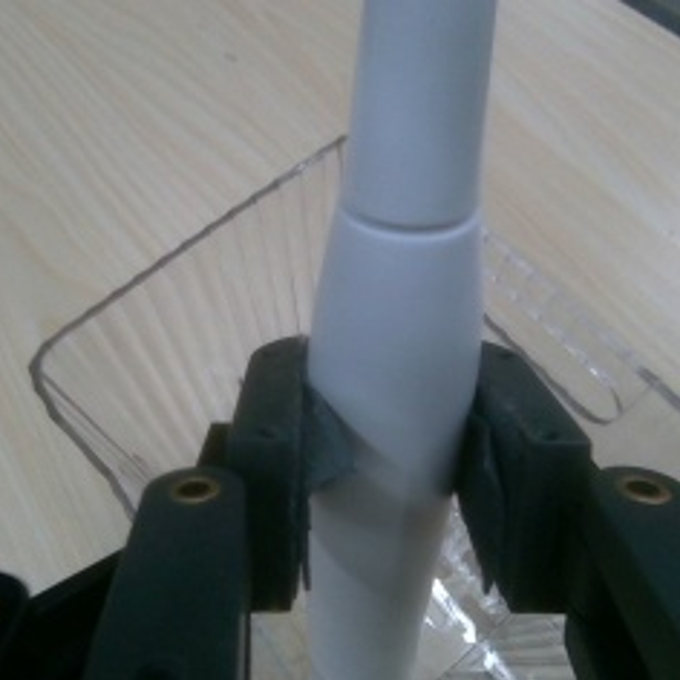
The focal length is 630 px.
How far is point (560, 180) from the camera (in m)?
0.292
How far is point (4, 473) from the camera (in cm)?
22.5
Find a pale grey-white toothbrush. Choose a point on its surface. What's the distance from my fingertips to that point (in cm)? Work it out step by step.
Where the fingertips would meet: at (371, 381), depth ≈ 11.2 cm
Pale grey-white toothbrush: at (401, 309), depth ≈ 7.8 cm
Forward = object depth − fingertip depth = 7.8 − 11.2 = -3.4 cm
Right of the fingertips ≈ 0.1 cm
Down from the fingertips ≈ -1.1 cm
Total distance = √(forward² + right² + down²) = √((-3.4)² + 0.1² + (-1.1)²) = 3.6 cm
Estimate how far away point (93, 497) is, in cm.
22.1
